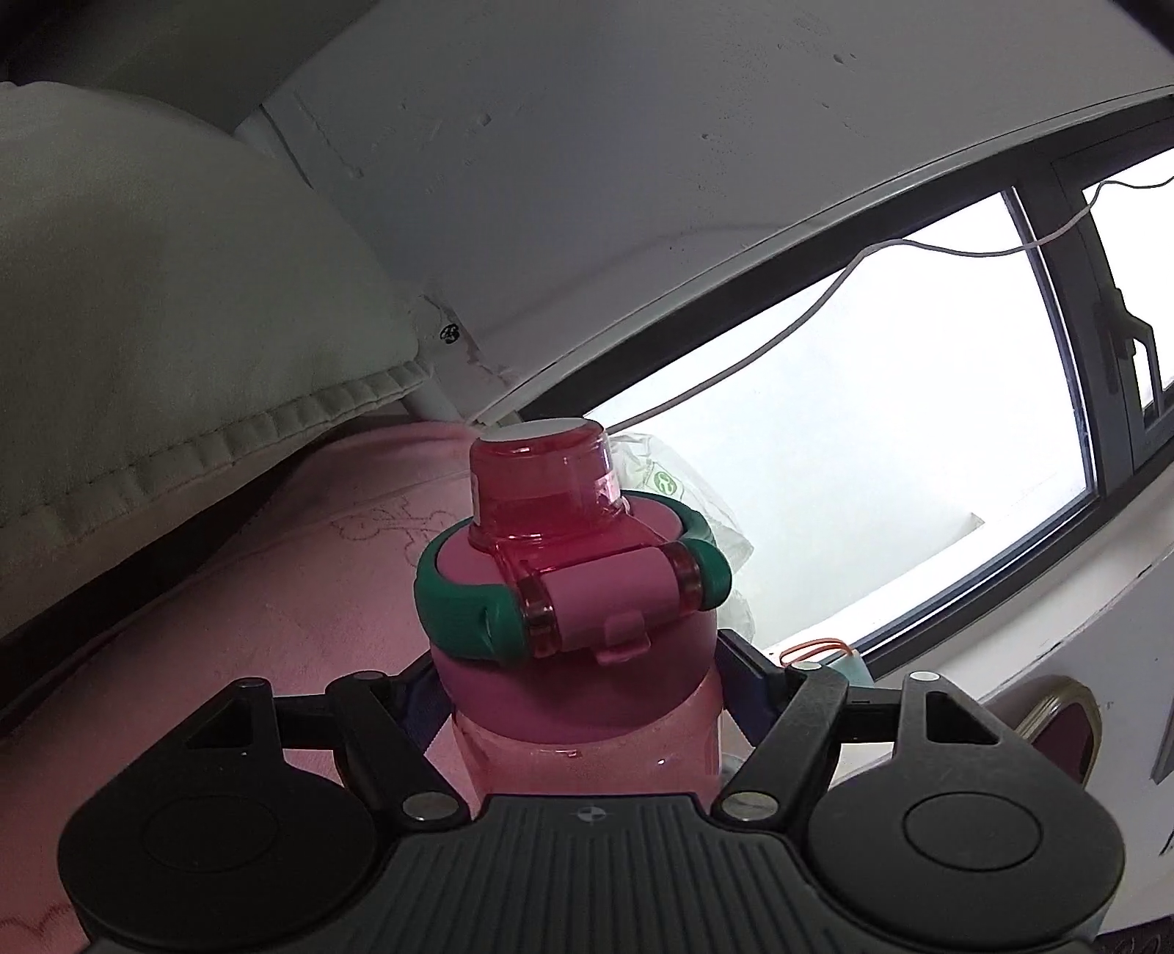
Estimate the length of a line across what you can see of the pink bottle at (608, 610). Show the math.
Real size ≈ 5.9 cm
Opposite edges: (418, 605), (714, 614)
Size in the image = √((714 − 418)² + (614 − 605)²) = 296 px
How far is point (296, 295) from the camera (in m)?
0.213
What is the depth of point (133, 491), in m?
0.118
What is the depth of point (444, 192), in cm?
36.2
